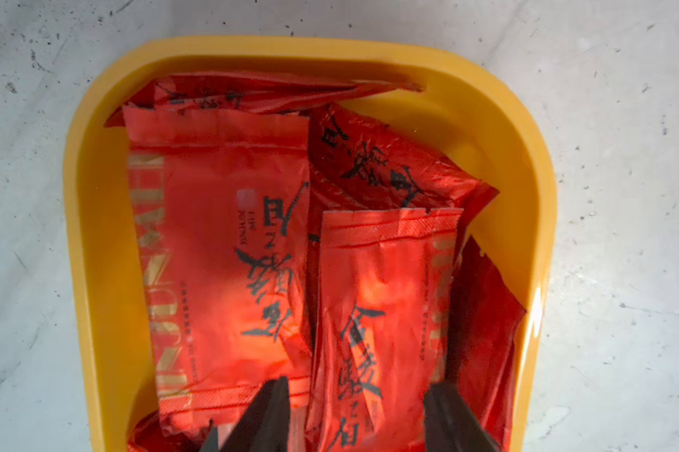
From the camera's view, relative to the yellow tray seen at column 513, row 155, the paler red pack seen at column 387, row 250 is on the left.
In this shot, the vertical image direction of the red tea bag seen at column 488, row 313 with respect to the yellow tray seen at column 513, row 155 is down.
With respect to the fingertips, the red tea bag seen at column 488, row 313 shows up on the right side of the frame.
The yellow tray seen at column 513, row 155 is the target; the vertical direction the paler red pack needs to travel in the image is up.
